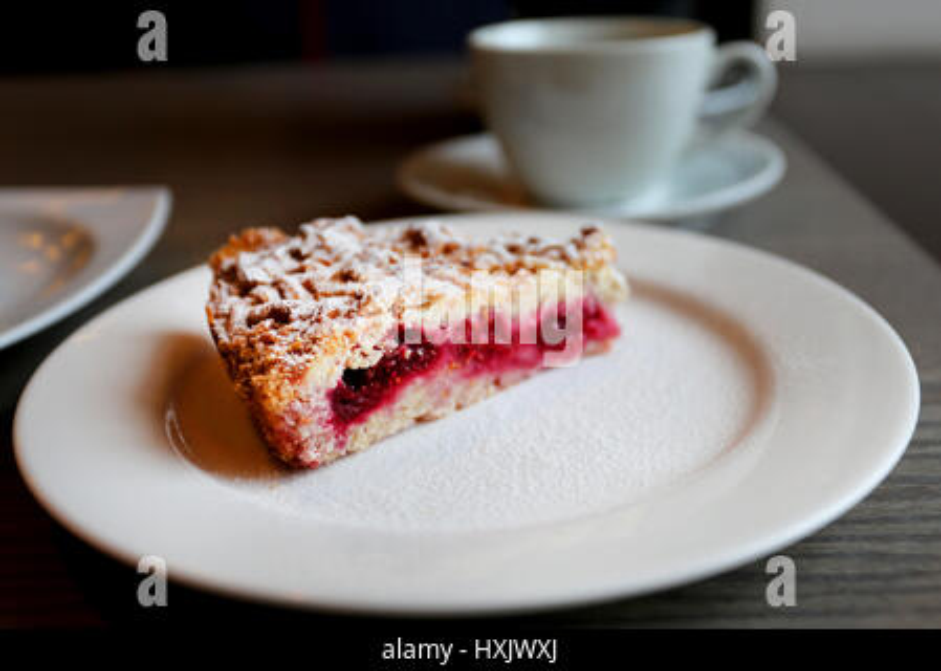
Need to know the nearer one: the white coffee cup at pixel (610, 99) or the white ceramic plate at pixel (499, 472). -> the white ceramic plate
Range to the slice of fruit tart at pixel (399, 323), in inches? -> 14.5 inches
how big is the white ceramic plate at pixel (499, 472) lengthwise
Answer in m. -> 0.202 meters
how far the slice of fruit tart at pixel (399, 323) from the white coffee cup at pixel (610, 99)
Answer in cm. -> 15.0 centimeters
